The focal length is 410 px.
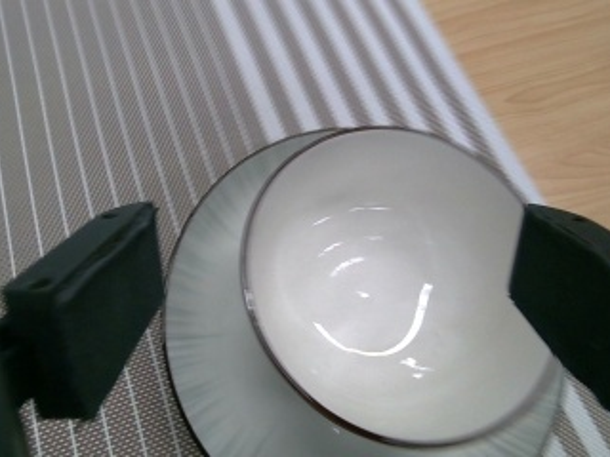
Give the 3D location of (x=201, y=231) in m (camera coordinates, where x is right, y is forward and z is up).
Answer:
(-0.046, 0.185, -0.001)

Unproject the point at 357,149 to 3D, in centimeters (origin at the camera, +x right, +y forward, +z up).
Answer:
(2.1, 16.4, 3.1)

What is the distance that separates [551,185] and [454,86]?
0.297 ft

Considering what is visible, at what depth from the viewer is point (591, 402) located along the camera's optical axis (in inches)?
8.16

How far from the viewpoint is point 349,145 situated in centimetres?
16.2

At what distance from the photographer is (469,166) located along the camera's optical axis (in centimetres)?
16.4

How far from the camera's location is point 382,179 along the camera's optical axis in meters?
0.179

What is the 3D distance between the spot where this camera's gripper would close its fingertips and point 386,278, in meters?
0.091

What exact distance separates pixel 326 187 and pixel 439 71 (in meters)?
0.162

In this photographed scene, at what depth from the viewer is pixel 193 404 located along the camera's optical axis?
0.158 metres

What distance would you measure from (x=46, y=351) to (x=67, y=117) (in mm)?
206

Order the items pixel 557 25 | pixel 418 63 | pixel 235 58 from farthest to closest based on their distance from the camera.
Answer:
1. pixel 557 25
2. pixel 418 63
3. pixel 235 58

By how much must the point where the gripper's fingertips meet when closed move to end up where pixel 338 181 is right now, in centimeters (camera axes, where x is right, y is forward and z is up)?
(0.3, 6.3, 2.6)

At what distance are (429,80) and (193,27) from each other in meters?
0.160

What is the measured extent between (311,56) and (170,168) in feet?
0.397

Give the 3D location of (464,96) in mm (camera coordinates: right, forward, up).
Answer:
(108, 276, 89)

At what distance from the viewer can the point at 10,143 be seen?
21.8 cm

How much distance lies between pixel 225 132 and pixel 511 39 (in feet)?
0.753

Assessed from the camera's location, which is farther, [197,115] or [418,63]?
[418,63]

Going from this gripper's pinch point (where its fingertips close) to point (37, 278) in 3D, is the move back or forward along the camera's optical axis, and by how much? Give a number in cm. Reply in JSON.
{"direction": "back", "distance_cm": 4.9}

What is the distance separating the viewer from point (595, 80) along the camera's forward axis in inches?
11.88

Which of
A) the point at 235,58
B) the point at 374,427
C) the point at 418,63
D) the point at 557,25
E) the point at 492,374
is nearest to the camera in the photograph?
the point at 374,427

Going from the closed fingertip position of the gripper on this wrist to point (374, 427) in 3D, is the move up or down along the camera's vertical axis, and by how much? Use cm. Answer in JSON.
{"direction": "down", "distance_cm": 5.6}

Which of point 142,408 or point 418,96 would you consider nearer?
point 142,408

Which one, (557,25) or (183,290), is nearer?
(183,290)

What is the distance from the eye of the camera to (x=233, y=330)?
18.9cm

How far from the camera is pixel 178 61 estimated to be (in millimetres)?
254
